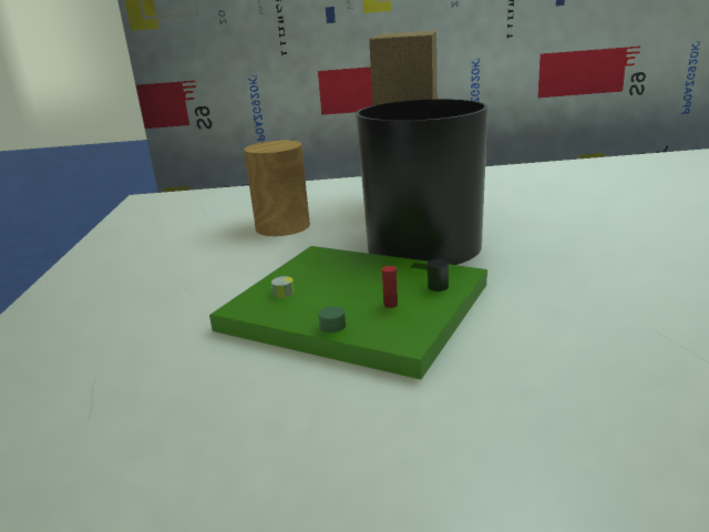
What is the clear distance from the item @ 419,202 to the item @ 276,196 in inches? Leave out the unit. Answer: 3
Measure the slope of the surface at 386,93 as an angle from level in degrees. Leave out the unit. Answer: 90
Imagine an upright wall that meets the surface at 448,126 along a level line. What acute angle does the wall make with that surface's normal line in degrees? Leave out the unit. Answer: 89
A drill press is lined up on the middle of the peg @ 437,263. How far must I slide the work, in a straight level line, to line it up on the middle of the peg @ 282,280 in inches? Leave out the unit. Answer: 4
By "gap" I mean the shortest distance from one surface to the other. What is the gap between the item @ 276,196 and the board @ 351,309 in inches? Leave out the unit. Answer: 3
